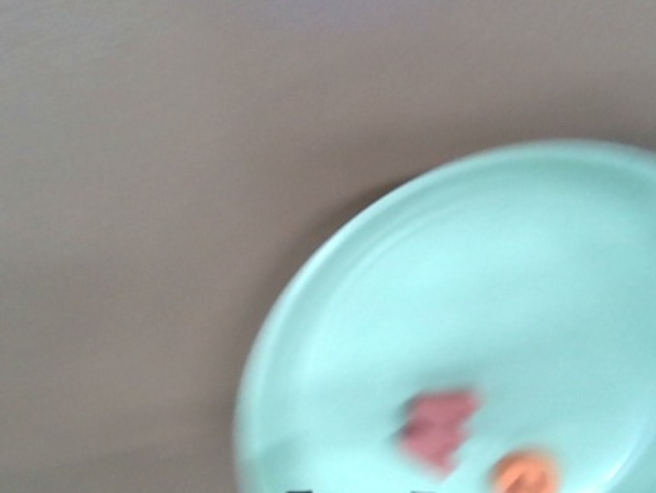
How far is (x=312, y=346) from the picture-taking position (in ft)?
0.723

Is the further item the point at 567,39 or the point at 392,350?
the point at 392,350

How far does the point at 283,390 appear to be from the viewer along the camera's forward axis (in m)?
0.219

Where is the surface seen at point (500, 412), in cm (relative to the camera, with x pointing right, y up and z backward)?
(6.6, -6.3, -23.2)

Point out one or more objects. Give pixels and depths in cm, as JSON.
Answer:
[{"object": "green plate", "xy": [647, 284], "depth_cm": 22.0}]

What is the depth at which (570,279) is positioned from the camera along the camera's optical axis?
21.9 centimetres

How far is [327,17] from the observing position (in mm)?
202

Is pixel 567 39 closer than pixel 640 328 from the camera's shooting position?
Yes

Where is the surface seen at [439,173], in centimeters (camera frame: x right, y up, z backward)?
(3.4, 2.2, -19.0)

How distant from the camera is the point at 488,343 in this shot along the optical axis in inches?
8.87

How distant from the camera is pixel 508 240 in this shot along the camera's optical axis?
0.706 ft

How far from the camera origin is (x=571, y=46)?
20.5 centimetres

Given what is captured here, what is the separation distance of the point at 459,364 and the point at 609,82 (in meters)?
0.111

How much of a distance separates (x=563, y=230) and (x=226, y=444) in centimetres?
14.6

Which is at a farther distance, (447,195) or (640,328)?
(640,328)

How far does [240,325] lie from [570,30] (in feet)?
0.488

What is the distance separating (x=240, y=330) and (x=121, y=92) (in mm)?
85

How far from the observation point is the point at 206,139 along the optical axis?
21.1 cm
